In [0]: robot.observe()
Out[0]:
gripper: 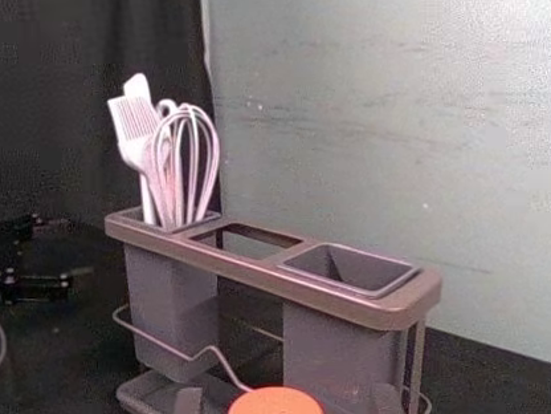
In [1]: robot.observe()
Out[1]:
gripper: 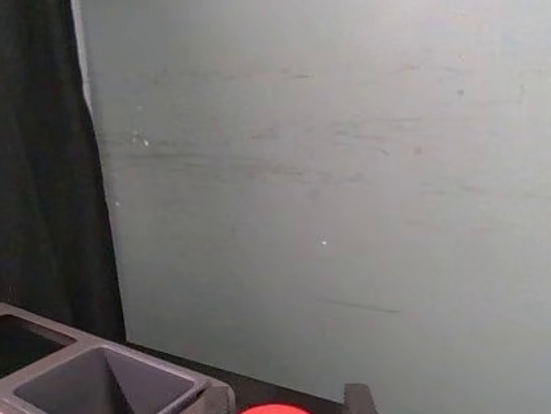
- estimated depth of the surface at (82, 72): 0.88 m
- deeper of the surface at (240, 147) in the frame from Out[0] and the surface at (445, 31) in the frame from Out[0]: The surface at (240, 147) in the frame from Out[0]
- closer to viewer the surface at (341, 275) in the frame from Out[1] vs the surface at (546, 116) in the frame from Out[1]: The surface at (546, 116) in the frame from Out[1]
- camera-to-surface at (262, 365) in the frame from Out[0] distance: 0.49 m
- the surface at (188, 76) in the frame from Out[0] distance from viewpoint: 0.97 m
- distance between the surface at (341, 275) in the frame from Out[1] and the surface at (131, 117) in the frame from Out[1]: 0.43 m
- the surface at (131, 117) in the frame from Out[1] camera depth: 0.87 m
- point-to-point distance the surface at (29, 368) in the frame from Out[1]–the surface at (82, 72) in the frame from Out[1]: 0.77 m
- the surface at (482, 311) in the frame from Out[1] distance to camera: 0.68 m
